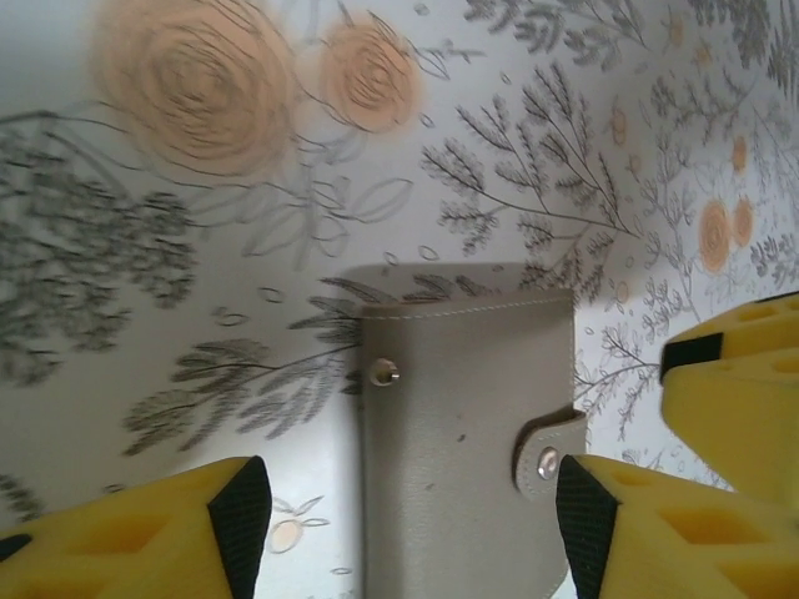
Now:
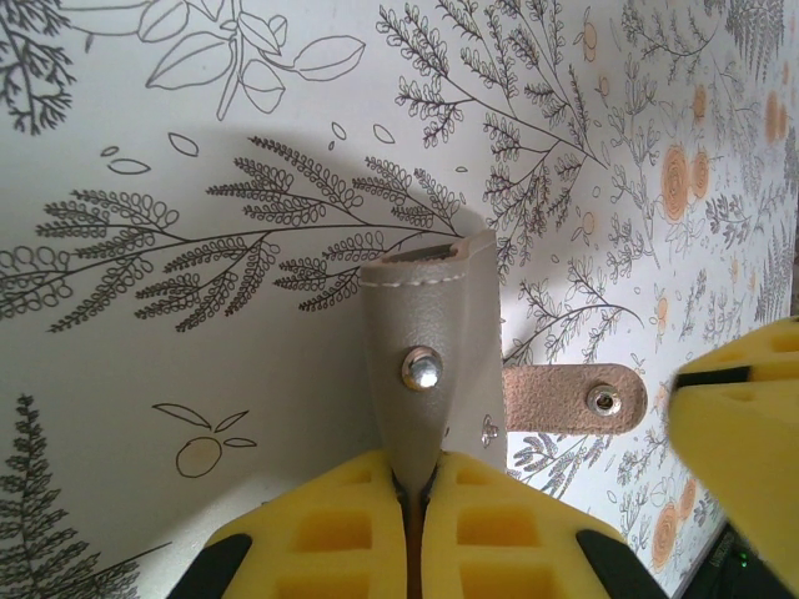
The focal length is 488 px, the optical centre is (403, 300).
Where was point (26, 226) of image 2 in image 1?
[165, 376]
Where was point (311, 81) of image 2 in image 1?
[368, 223]
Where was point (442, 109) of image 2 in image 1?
[479, 220]
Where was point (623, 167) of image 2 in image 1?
[657, 233]
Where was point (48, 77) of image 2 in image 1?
[179, 266]
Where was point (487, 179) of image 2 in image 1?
[522, 272]
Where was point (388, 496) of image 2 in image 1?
on the gripper
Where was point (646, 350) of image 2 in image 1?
hidden
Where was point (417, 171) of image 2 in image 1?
[458, 278]
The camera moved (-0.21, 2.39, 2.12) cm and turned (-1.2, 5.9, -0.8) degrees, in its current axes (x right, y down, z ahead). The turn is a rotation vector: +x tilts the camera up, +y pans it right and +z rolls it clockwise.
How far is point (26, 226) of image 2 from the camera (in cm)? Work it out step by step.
In image 1: (165, 376)
Lens distortion: small
With the camera's turn undone = (165, 376) rotated by (1.2, -5.9, 0.8) degrees = (99, 366)
Parallax in y = 366 - 226 = 140 px
Pixels from centre = 366 - 300 = 66 px
Depth = (focal length × move down - pixels from centre × move ahead) / parallax = (488 × 2.39 - 66 × 2.12) / 140 = (1166.32 - 139.92) / 140 = 1026.4 / 140 = 7.3 cm
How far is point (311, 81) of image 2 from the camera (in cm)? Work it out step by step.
In image 1: (368, 223)
Lens distortion: small
With the camera's turn undone = (368, 223) rotated by (1.2, -5.9, 0.8) degrees = (318, 211)
Parallax in y = 211 - 81 = 130 px
Pixels from centre = 211 - 300 = -89 px
Depth = (focal length × move down - pixels from centre × move ahead) / parallax = (488 × 2.39 - (-89) × 2.12) / 130 = (1166.32 - (-188.68)) / 130 = 1355 / 130 = 10.4 cm
